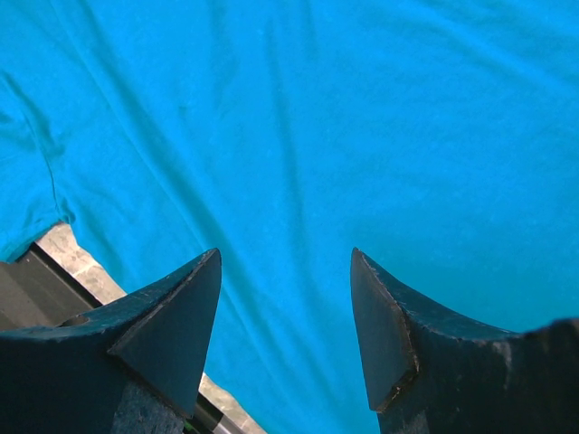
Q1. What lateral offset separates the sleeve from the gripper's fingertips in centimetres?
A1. 21.8 cm left.

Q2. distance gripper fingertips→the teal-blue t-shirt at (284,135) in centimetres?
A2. 12.6 cm.

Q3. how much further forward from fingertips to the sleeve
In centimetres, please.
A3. 10.5 cm.

